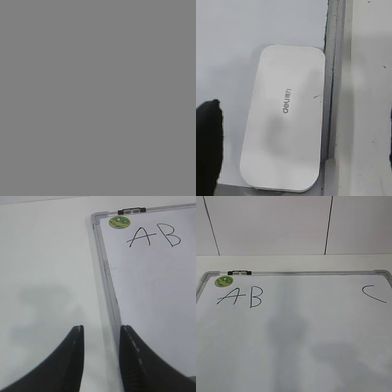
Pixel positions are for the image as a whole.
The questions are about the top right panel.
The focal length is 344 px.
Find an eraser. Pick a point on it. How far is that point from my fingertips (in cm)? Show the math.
Where the fingertips would meet: pixel (305, 121), depth ≈ 12.1 cm
Eraser: pixel (282, 128), depth ≈ 27.3 cm
Ahead = object depth − fingertip depth = 27.3 − 12.1 = 15.2 cm
Right of the fingertips ≈ -2.0 cm
Down from the fingertips ≈ 3.7 cm
Distance = √(ahead² + right² + down²) = √(15.2² + (-2.0)² + 3.7²) = 15.8 cm
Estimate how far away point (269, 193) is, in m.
0.267
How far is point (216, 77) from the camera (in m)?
0.337
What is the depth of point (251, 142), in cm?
26.7
